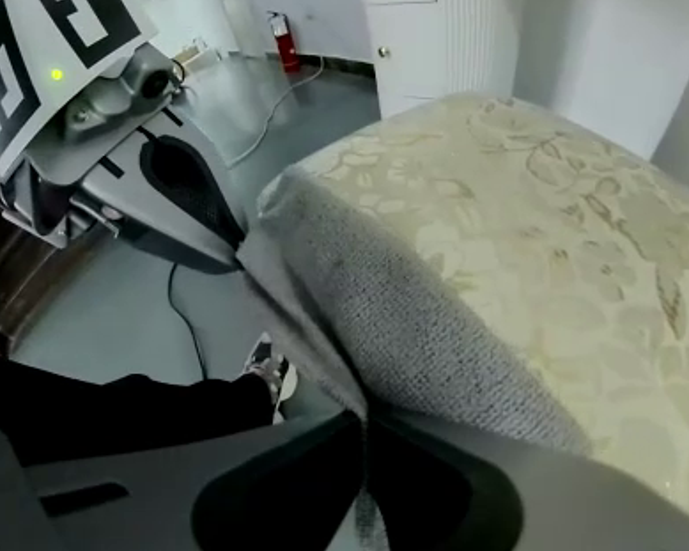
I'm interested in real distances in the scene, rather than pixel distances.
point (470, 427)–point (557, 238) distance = 9 centimetres
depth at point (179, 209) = 14 centimetres
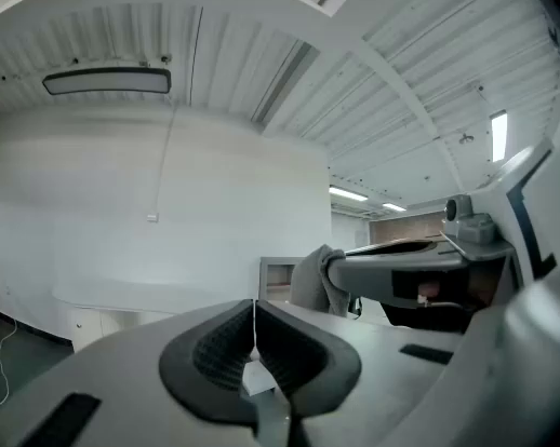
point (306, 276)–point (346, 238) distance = 581 centimetres
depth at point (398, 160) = 263 centimetres
